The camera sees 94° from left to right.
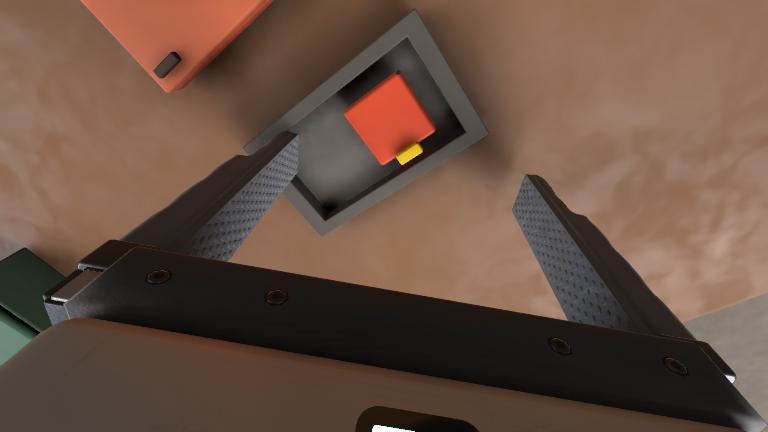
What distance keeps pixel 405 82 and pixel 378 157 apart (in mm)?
42

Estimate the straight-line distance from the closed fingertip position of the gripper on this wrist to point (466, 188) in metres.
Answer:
0.044

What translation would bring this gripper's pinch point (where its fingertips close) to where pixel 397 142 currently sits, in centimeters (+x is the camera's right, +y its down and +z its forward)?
(-0.7, -1.5, -1.3)

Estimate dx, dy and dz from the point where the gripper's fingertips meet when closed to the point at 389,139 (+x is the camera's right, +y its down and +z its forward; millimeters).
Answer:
(-11, -16, -13)

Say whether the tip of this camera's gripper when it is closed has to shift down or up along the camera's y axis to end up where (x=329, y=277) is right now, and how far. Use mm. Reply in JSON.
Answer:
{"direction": "down", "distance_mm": 71}

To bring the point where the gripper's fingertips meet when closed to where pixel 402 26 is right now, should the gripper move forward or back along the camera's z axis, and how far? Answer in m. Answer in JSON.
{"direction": "back", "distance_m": 0.036}

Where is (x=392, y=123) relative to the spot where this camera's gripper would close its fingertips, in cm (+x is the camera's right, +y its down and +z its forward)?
(-1.0, -2.4, -1.8)

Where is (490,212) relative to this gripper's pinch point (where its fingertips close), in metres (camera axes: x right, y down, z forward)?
(0.055, 0.022, 0.027)

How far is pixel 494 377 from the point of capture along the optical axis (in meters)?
0.064

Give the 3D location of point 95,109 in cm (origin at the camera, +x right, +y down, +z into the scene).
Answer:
(-17.9, -6.6, 22.2)

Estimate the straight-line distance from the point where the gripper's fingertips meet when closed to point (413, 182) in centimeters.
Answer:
2.2

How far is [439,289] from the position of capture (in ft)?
0.875

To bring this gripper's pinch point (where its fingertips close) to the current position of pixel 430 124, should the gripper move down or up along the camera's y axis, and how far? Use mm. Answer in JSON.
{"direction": "up", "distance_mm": 23}

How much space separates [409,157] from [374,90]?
0.126 ft

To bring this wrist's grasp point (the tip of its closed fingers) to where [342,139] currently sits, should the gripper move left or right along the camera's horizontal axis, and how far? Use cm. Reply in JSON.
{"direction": "left", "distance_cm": 3.9}

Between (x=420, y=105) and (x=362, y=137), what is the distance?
3.5 cm

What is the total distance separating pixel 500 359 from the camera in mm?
68

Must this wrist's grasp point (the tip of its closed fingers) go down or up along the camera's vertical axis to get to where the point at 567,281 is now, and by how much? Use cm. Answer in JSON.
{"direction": "down", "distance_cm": 5.0}

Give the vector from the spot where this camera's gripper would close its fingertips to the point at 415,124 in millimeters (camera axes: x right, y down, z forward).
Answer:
(2, -23, -18)

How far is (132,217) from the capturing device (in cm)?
25.9
